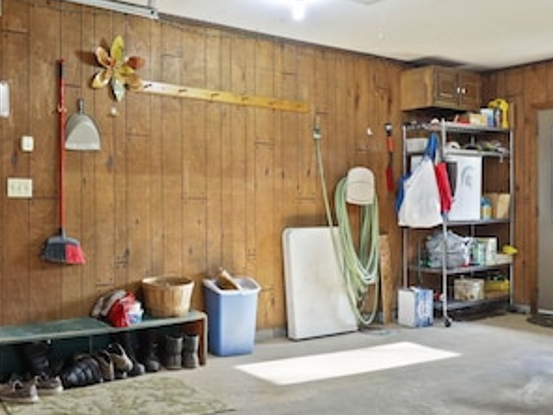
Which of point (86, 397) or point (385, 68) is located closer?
point (86, 397)

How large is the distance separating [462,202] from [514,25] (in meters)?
1.96

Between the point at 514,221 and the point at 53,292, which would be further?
the point at 514,221

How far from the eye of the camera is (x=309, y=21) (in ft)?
16.5

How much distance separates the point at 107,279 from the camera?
4308 millimetres

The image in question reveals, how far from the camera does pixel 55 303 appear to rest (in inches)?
157

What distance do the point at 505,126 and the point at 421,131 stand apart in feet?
3.61

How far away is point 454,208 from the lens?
21.8 ft

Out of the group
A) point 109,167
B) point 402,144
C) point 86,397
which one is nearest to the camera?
point 86,397

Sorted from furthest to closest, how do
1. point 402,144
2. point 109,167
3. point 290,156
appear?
point 402,144 > point 290,156 > point 109,167

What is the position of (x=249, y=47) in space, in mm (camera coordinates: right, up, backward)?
(-274, 1469, -5327)

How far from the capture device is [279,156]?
5588 millimetres

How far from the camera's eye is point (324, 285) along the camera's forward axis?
5.79 metres

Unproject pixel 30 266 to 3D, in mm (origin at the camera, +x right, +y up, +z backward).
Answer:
(-1764, -428, -3867)

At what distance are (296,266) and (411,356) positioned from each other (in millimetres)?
1236

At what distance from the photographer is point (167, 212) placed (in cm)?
470

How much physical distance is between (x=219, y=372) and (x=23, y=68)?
105 inches

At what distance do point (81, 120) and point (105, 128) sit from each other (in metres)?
0.24

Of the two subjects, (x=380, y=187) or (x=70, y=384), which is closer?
(x=70, y=384)

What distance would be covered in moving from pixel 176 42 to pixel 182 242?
1694 mm

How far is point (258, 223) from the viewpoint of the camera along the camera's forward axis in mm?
5415

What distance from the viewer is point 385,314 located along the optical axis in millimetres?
6381

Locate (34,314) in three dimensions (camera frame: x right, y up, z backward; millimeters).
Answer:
(-1740, -781, -3879)
